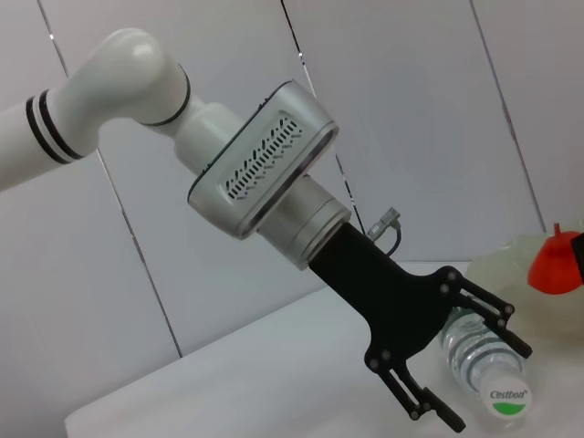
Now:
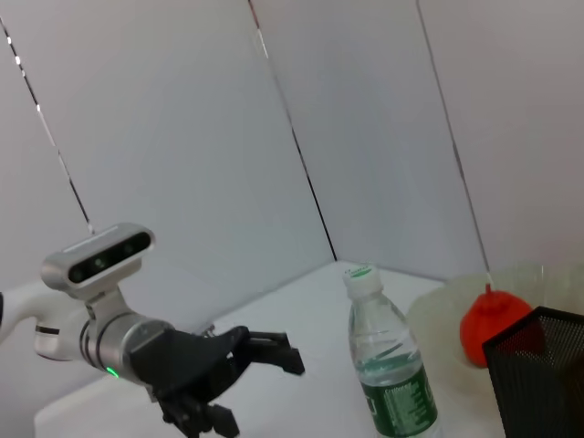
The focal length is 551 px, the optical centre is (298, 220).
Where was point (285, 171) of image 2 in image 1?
[320, 169]
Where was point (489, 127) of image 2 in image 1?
[540, 74]
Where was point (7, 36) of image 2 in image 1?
[50, 31]
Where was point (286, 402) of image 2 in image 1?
[341, 369]
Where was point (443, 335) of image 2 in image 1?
[509, 289]
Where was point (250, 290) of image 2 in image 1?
[288, 292]
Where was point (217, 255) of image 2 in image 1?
[254, 253]
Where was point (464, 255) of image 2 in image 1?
[519, 225]
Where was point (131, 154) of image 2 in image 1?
[168, 149]
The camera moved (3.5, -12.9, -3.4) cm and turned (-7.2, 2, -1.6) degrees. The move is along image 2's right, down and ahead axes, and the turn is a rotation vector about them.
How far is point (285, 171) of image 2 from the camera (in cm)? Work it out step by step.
In image 1: (320, 169)
Lens distortion: small
Without the rotation = (320, 169) rotated by (7.2, -2, 1.6) degrees = (303, 98)
Shift in y = 98 - 171 = -73 px
Pixels from centre = 98 - 220 = -122 px
Depth = (focal length * move down - pixels from centre * move ahead) / shift = (551 * (-12.9) - (-122) * (-3.4)) / (-73) = (-7107.9 - 414.8) / (-73) = -7522.7 / (-73) = 103.1 cm
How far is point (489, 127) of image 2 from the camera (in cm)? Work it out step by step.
In image 1: (540, 74)
Lens distortion: small
Without the rotation = (540, 74) rotated by (7.2, -2, 1.6) degrees = (532, 7)
Shift in y = 7 - 127 = -120 px
Pixels from centre = 7 - 220 = -213 px
Depth = (focal length * move down - pixels from centre * move ahead) / shift = (551 * (-12.9) - (-213) * (-3.4)) / (-120) = (-7107.9 - 724.2) / (-120) = -7832.1 / (-120) = 65.3 cm
